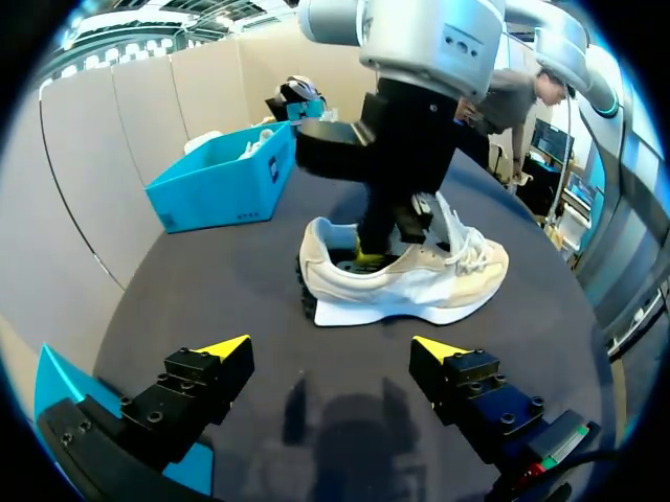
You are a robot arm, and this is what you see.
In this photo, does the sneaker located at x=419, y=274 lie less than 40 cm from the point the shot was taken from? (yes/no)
yes
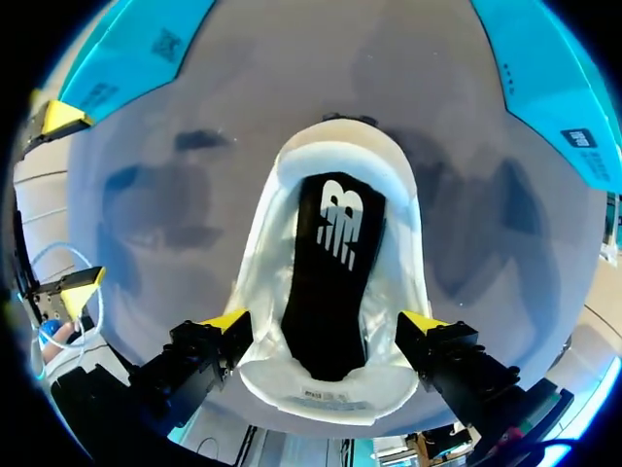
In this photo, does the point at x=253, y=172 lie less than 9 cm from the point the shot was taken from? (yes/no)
no
